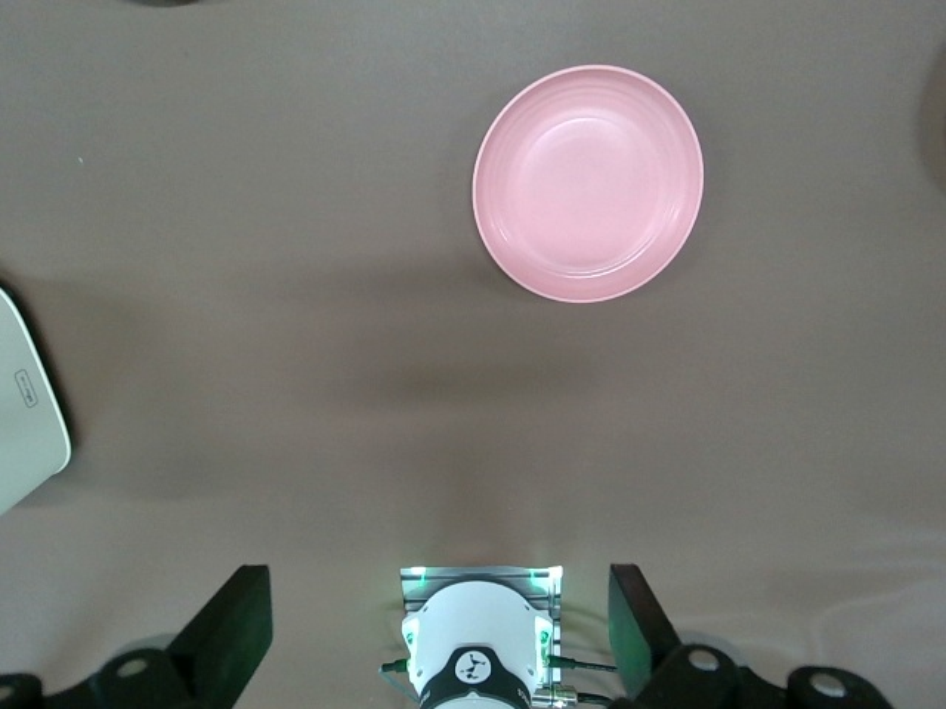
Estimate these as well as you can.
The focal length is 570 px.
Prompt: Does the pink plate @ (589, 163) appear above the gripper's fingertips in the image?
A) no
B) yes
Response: B

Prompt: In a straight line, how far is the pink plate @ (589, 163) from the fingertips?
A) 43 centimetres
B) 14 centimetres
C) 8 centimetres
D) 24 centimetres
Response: A

